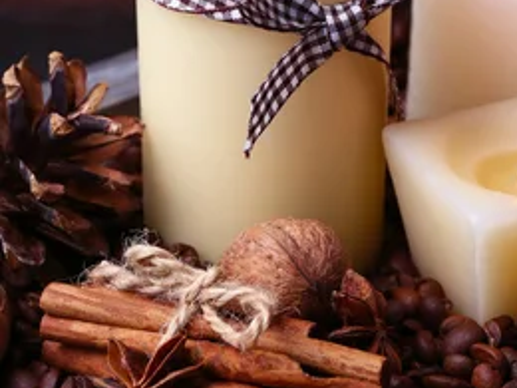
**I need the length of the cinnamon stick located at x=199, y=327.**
0.088 m

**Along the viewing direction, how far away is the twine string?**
0.700 m

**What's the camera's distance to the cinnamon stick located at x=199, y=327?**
0.705 m

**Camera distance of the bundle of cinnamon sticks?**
0.698 m

